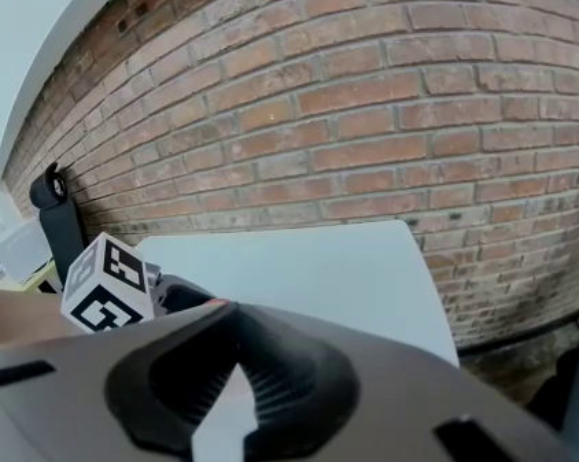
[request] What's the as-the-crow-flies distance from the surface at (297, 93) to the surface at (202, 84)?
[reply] 19.8 cm
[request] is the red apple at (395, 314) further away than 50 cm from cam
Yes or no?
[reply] red apple not found
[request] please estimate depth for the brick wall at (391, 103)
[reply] 32.0 cm
